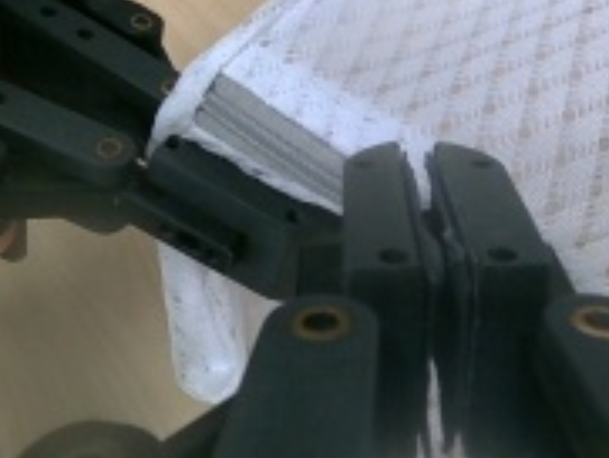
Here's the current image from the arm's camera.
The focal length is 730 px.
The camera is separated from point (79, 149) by 11.7 centimetres.
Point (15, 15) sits 13.6 centimetres from the camera.
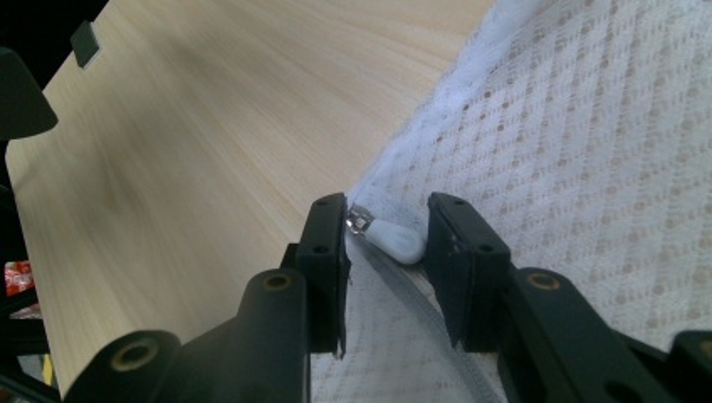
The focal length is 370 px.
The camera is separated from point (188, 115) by 19.8 centimetres.
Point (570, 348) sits 5.0 centimetres from the camera.
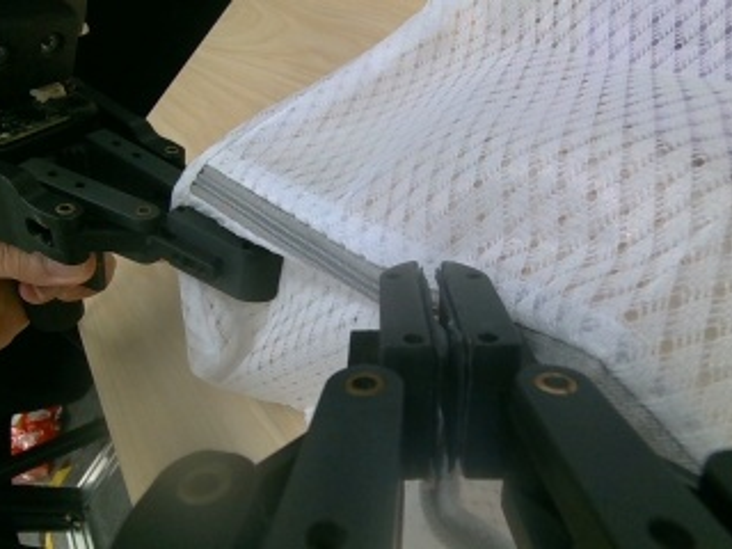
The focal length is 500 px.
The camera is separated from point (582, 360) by 8.7 centimetres.
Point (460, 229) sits 11.8 centimetres from the camera.
